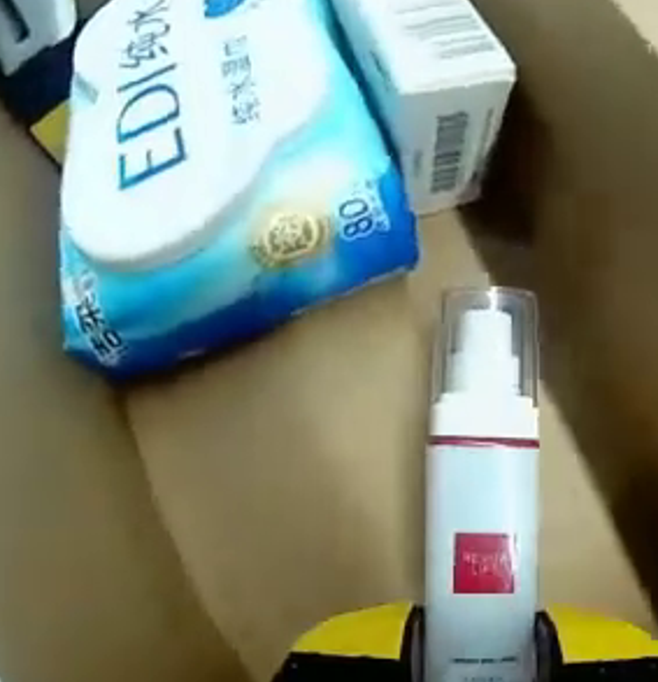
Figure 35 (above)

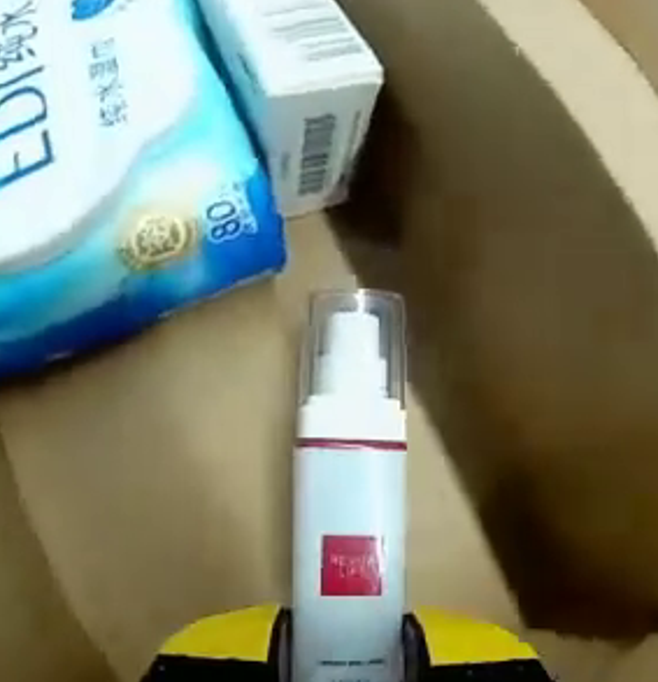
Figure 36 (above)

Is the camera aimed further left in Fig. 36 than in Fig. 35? no
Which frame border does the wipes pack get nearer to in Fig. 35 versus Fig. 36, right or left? right
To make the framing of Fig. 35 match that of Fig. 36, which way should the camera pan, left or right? right
